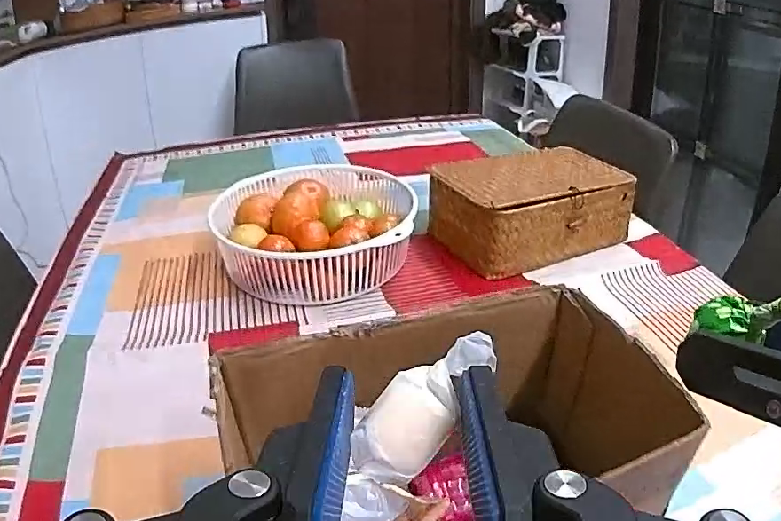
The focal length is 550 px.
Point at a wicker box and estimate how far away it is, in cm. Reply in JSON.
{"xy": [512, 215], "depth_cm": 61.3}
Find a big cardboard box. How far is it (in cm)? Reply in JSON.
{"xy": [621, 419], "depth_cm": 31.5}
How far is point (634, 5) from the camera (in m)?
1.79
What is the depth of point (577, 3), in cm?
205.8
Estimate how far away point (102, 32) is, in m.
1.63
